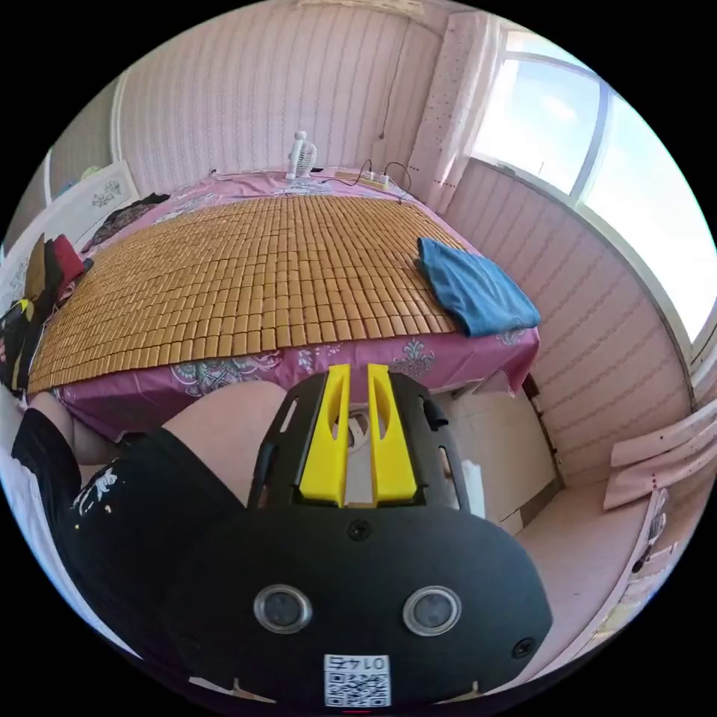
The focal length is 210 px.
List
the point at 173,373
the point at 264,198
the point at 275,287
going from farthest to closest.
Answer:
1. the point at 264,198
2. the point at 275,287
3. the point at 173,373

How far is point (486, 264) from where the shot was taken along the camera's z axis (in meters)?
0.483

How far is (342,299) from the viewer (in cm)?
36.3

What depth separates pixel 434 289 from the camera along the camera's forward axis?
1.311ft

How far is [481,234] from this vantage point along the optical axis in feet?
3.702

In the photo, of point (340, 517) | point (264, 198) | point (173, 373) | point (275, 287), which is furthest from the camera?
point (264, 198)

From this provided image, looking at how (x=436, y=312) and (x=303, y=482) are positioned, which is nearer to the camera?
(x=303, y=482)

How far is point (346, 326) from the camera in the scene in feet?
1.089

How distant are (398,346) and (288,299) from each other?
20.7cm

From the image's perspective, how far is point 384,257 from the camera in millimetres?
470

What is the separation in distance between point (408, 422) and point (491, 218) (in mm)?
1593

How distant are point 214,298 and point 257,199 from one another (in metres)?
0.657

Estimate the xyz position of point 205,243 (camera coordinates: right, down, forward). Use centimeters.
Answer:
(-43.1, -33.9, 43.0)

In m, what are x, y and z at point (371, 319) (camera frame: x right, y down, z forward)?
(0.019, -0.077, 0.348)

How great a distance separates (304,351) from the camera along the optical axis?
0.307 meters

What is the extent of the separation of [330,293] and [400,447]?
0.345m

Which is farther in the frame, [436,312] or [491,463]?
[491,463]

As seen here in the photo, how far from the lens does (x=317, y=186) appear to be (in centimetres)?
81.2

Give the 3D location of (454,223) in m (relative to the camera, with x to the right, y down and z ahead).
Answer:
(0.730, -1.093, 1.314)

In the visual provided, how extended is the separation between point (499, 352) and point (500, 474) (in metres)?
0.751

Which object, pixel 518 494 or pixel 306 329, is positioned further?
pixel 518 494

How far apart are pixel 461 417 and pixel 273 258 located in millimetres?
987

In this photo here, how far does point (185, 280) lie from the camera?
1.120ft
